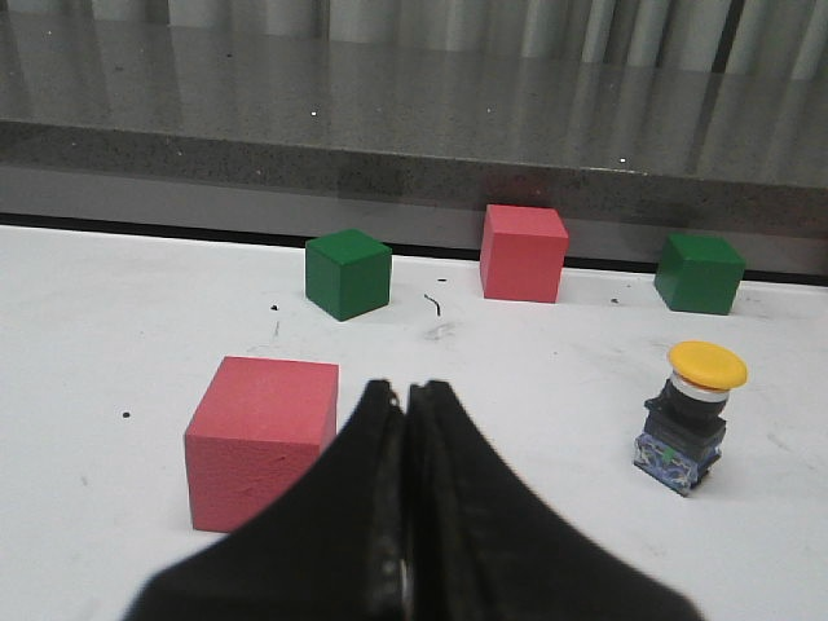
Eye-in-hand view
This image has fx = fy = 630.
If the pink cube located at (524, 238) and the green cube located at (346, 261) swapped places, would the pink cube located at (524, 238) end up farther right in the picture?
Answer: no
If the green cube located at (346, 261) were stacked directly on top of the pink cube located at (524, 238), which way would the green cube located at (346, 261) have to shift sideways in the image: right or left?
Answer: right
